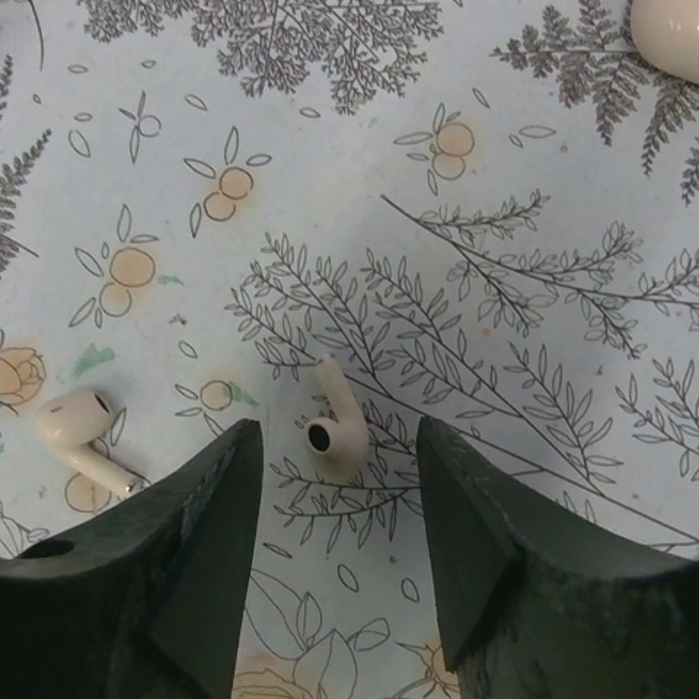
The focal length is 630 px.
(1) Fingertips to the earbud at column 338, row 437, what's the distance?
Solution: 0.8 centimetres
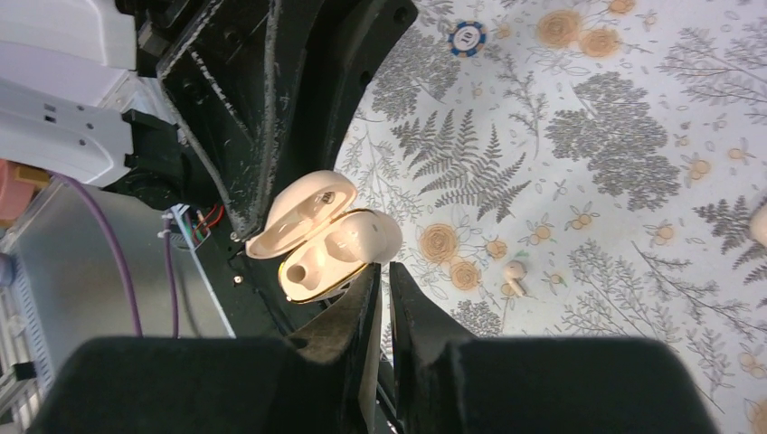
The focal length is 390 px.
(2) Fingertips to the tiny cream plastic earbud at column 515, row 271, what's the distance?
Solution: 23.8 centimetres
